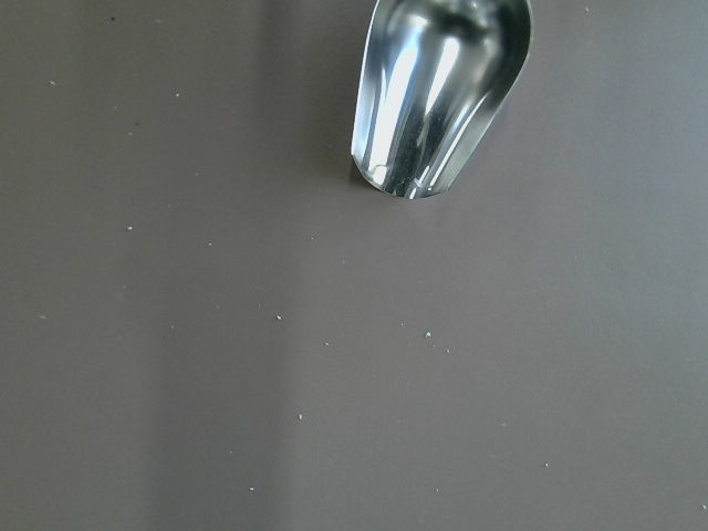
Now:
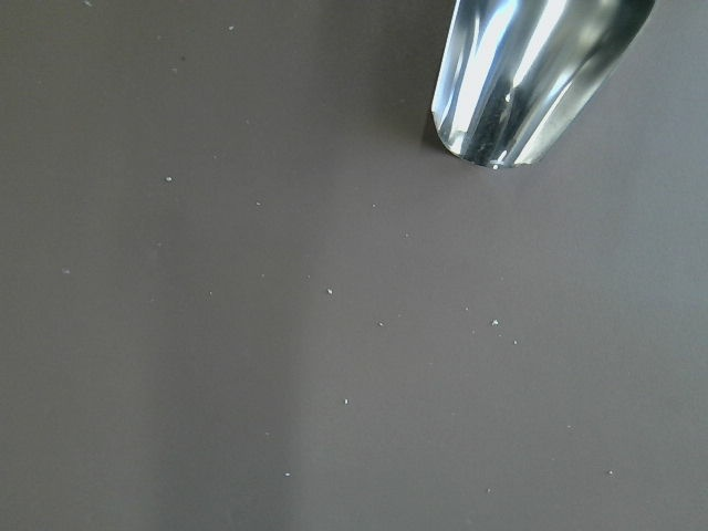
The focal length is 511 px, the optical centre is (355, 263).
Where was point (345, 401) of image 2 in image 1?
[300, 416]
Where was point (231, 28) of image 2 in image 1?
[178, 95]
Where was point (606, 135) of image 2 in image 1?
[510, 162]
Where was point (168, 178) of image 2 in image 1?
[129, 227]
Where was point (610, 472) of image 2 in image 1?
[547, 465]
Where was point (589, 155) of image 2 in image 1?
[497, 180]
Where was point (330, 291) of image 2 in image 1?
[278, 317]
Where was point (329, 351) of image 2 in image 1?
[282, 371]
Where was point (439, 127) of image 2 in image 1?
[361, 166]
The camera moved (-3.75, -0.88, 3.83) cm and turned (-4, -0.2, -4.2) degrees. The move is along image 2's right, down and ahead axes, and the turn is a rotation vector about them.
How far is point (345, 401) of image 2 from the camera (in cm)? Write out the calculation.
Same point in image 1: (300, 416)
Lens distortion: small
Without the rotation = (300, 416) rotated by (4, 0.2, 4.2) degrees = (293, 374)
Disparity in x = 293 - 345 = -52 px
Pixels from centre = 293 - 355 = -62 px
Depth = (focal length * move right - pixels from centre * move ahead) / disparity = (511 * (-3.75) - (-62) * 3.83) / (-52) = (-1916.25 - (-237.46)) / (-52) = -1678.79 / (-52) = 32.3 cm
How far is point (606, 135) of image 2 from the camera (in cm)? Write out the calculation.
Same point in image 1: (510, 162)
Lens distortion: small
Without the rotation = (510, 162) rotated by (4, 0.2, 4.2) degrees = (523, 136)
Disparity in x = 523 - 606 = -83 px
Pixels from centre = 523 - 355 = 168 px
Depth = (focal length * move right - pixels from centre * move ahead) / disparity = (511 * (-3.75) - 168 * 3.83) / (-83) = (-1916.25 - 643.44) / (-83) = -2559.69 / (-83) = 30.8 cm
